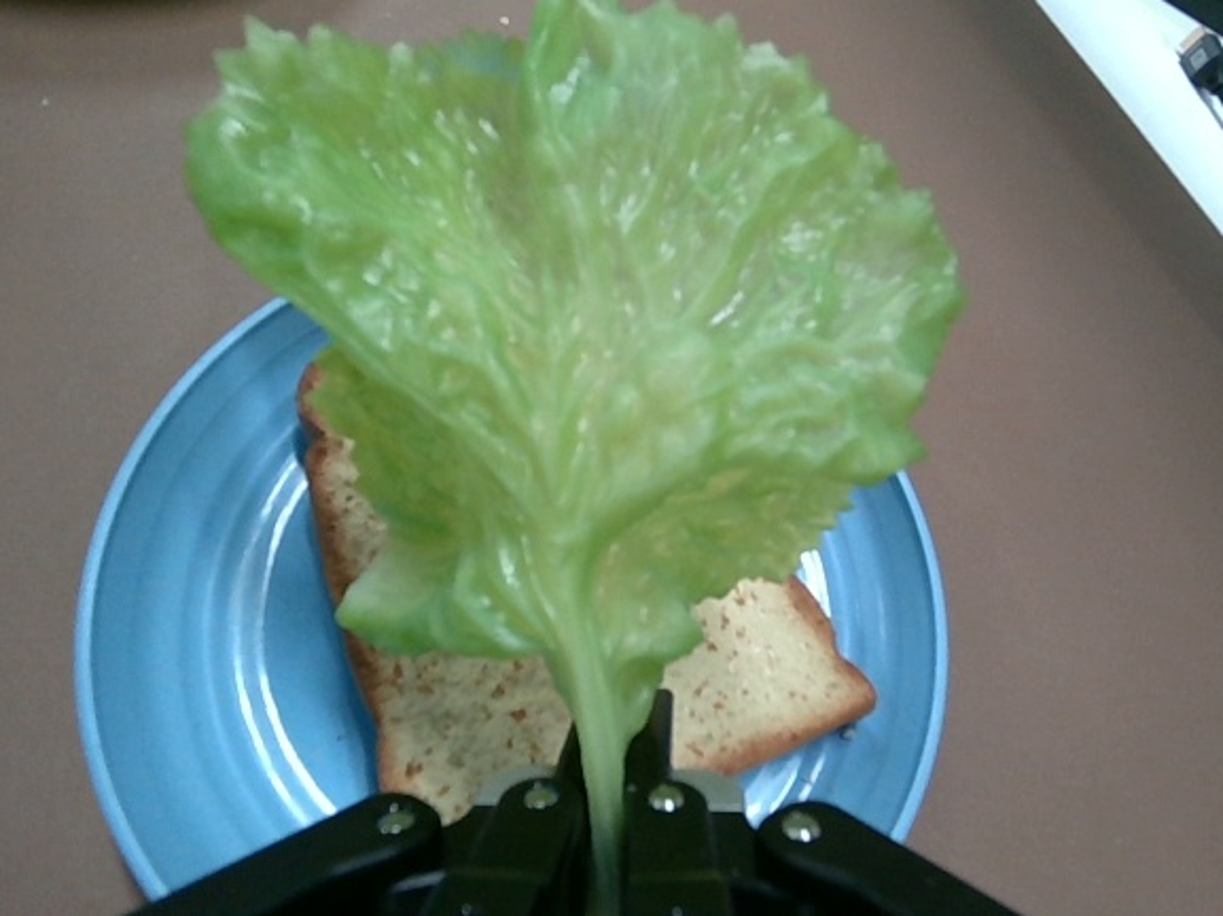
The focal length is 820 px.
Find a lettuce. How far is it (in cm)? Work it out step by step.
Position in the image: (639, 306)
Opposite edges: (268, 28), (792, 569)
Span in the image = √((792 - 268)² + (569 - 28)²) = 753 px
Physical span ≈ 11.6 cm
Depth = focal length × physical span / span in the image = 820 × 11.6 / 753 = 12.6 cm
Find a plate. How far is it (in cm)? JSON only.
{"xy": [223, 715], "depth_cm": 17.3}
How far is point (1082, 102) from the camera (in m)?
0.408
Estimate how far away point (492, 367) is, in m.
0.119
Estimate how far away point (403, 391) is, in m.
0.121
